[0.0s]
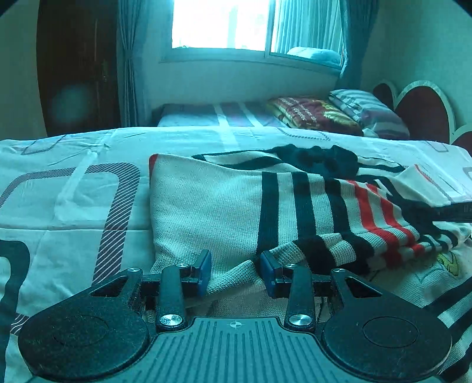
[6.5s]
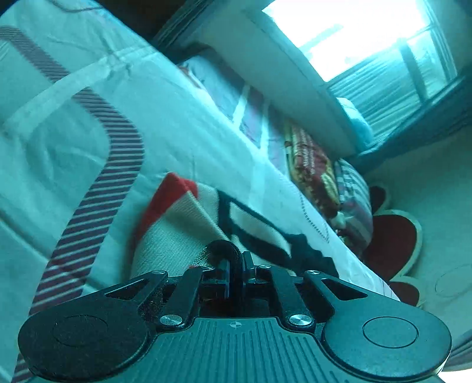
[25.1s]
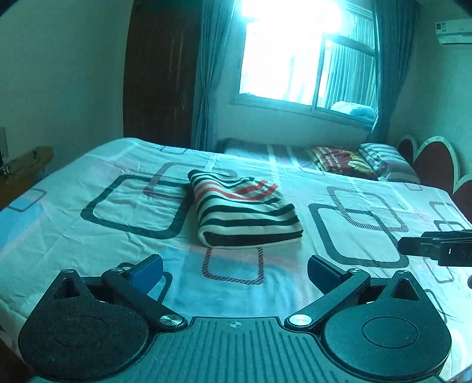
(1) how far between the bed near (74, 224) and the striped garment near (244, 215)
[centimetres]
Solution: 38.6 centimeters
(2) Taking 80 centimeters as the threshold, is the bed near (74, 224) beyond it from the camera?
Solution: no
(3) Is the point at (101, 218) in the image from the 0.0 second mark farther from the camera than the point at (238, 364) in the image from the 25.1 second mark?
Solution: yes
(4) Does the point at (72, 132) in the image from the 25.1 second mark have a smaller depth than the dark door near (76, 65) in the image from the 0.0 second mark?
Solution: no
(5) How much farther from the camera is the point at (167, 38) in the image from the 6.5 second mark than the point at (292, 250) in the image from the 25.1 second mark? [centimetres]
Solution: 70.6 centimeters
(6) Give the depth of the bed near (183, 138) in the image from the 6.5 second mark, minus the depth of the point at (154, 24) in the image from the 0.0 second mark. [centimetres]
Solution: -96.6 centimeters
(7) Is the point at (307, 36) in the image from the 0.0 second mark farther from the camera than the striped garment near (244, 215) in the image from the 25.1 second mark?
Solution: yes
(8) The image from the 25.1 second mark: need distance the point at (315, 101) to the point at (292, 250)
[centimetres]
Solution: 212.8 centimeters
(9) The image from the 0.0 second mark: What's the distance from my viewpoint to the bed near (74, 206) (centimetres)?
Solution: 19.6 centimeters
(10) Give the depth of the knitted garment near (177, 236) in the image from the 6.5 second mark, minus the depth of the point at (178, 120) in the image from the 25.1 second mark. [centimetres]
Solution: -204.7 centimeters
